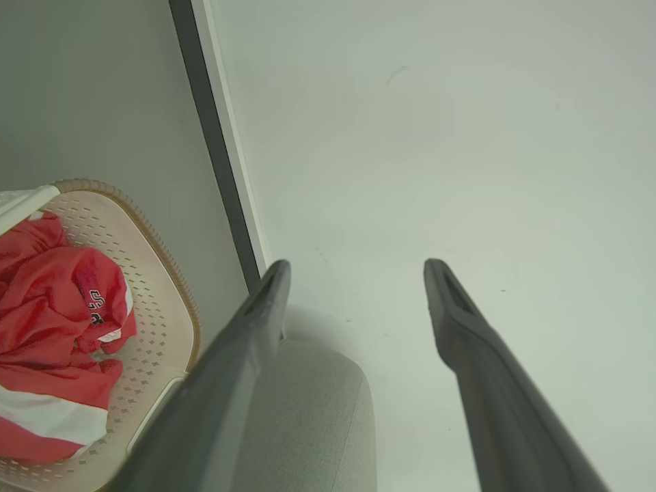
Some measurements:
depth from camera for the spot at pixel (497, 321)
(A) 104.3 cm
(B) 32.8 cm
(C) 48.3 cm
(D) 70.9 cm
(D) 70.9 cm
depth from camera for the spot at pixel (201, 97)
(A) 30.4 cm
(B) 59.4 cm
(B) 59.4 cm
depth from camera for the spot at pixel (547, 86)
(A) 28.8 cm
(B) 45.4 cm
(B) 45.4 cm
